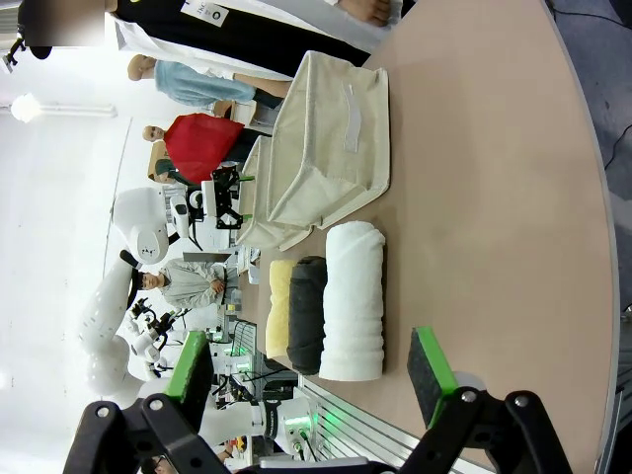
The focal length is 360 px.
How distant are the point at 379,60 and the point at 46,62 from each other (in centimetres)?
434.9

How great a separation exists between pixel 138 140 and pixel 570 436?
5223mm

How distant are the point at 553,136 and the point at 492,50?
133 mm

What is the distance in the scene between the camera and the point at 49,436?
125.45 inches

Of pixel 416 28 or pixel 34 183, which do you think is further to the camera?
pixel 34 183

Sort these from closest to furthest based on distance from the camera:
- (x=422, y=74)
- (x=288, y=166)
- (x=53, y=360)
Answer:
(x=422, y=74)
(x=288, y=166)
(x=53, y=360)

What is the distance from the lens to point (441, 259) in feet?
1.247

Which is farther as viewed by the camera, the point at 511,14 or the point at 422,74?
the point at 422,74

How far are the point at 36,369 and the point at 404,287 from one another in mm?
4824

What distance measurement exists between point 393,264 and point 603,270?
293 mm

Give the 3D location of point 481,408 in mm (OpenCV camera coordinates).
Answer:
(48, 48, 90)

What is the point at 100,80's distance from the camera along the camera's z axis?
11.487ft

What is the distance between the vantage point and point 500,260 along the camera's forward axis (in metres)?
0.301

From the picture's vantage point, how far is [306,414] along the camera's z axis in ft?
3.381

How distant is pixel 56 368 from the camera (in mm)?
3435

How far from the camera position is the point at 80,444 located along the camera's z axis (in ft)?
0.240

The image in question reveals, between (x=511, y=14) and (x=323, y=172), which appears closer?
(x=511, y=14)

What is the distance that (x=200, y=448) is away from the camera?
0.080m

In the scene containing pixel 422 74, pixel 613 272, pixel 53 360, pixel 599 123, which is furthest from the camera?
pixel 53 360

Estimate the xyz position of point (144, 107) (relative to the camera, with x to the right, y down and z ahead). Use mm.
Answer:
(-2307, -1827, 4218)

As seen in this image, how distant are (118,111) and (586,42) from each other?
5.037m

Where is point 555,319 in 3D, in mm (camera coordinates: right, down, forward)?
(188, 60, 236)

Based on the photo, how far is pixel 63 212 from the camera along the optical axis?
12.457ft
